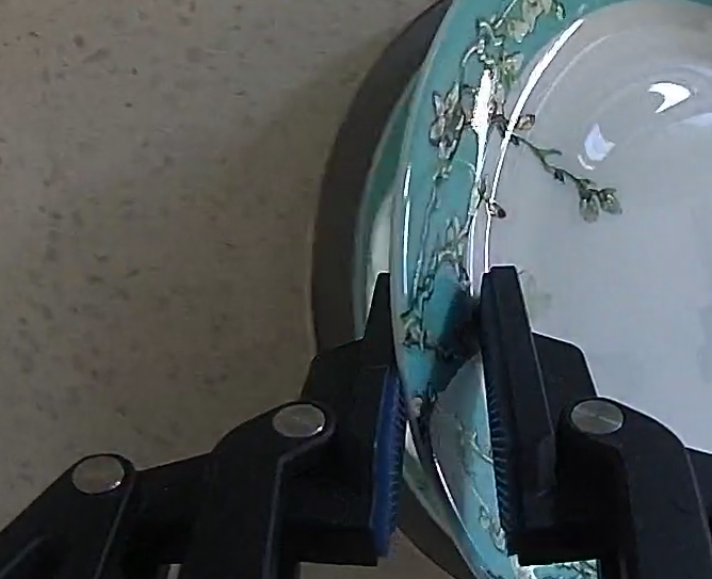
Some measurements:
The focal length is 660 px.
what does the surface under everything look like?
it's a beige, speckled surface, like a countertop.
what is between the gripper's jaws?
the rim of a plate with a teal border is between the jaws.
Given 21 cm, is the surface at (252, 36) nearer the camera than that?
Yes.
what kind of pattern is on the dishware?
it has a pattern of flowers and thin branches.
